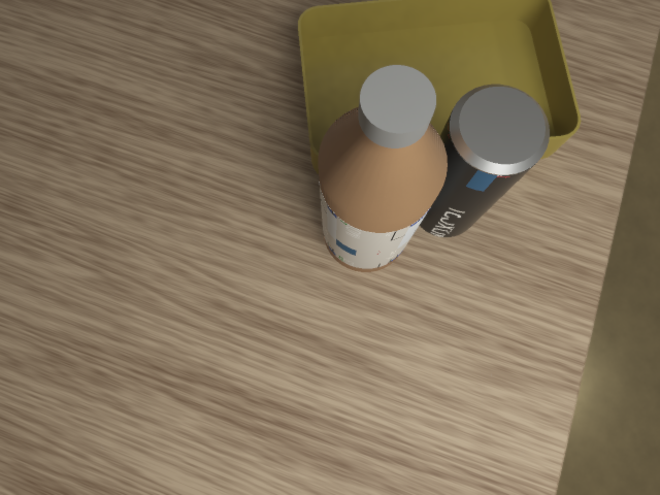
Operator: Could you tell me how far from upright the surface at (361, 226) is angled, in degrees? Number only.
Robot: 0
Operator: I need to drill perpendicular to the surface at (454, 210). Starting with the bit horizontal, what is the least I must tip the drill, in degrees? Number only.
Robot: 0
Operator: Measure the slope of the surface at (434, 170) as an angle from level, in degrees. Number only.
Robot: 62
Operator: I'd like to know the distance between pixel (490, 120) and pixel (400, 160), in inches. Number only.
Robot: 2.9
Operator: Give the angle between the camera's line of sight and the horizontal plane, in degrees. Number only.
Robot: 76
